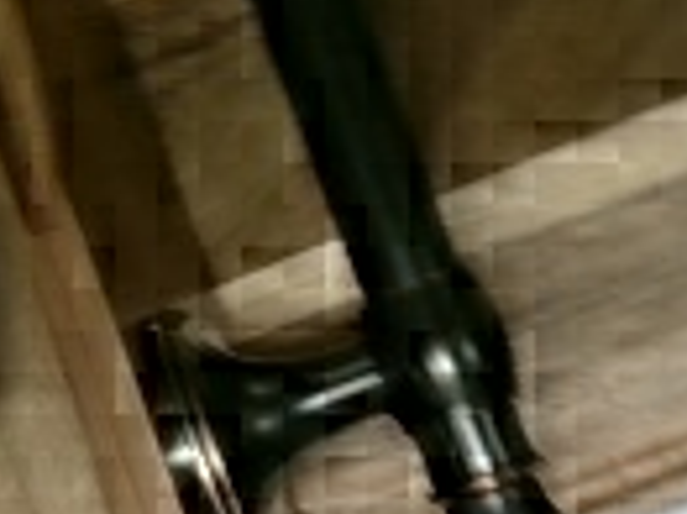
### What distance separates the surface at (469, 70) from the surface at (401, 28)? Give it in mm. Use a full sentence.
The vector from the surface at (469, 70) to the surface at (401, 28) has a length of 20 millimeters.

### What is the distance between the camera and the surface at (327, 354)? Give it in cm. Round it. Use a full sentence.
The surface at (327, 354) sits 33 centimeters from the camera.

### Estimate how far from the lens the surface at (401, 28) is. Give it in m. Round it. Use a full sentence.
The surface at (401, 28) appears at a camera distance of 0.39 meters.

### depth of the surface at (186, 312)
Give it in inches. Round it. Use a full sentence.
In this image, the depth of the surface at (186, 312) is roughly 14 inches.

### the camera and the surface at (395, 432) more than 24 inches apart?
nope

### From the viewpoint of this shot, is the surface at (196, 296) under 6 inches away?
nope

